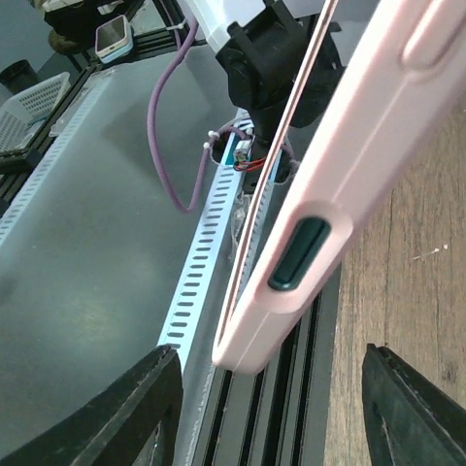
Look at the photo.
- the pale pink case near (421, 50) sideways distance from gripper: Right: 1.4 centimeters
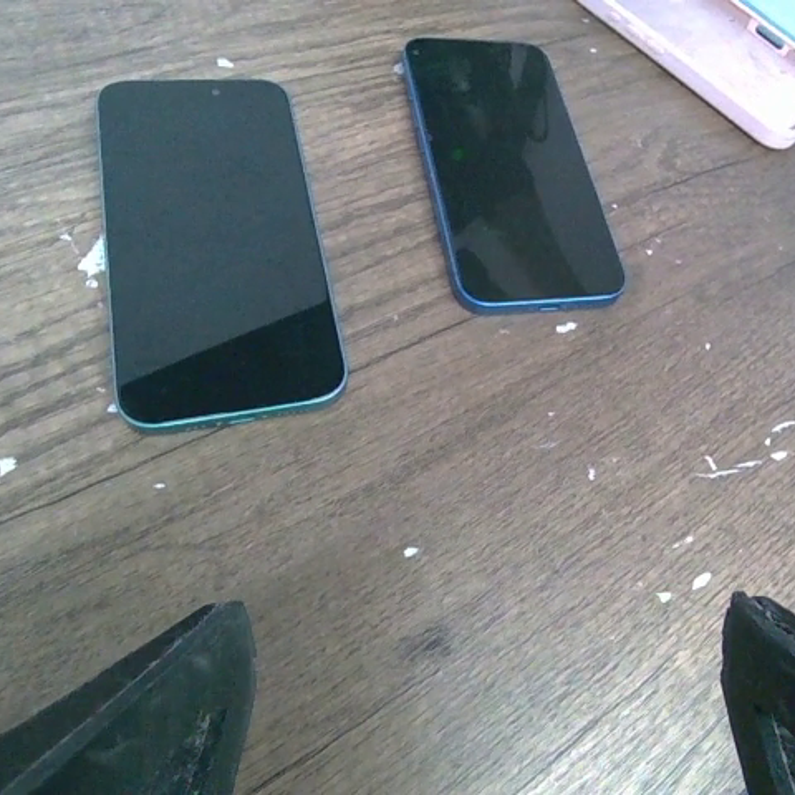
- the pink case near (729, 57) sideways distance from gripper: Right: 13.6 centimeters
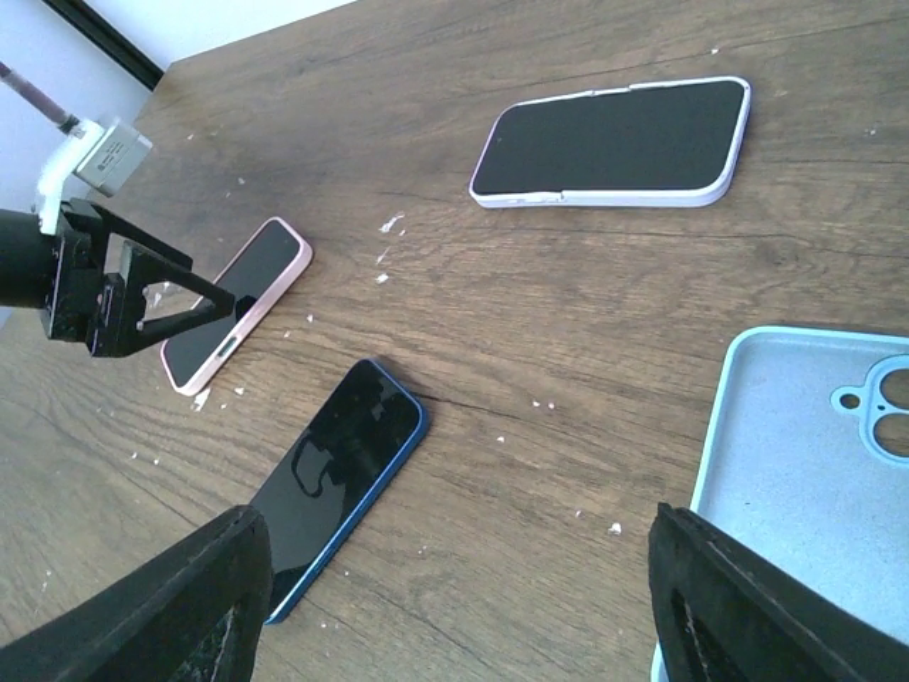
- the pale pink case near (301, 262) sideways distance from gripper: Left: 11.9 centimeters
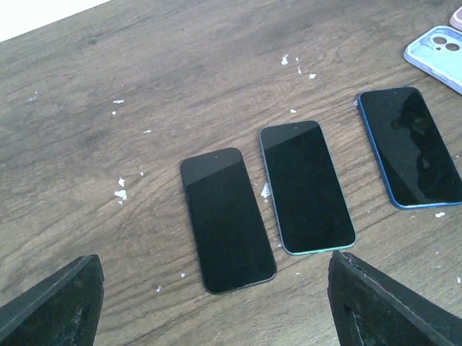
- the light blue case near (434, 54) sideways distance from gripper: Right: 28.4 centimeters
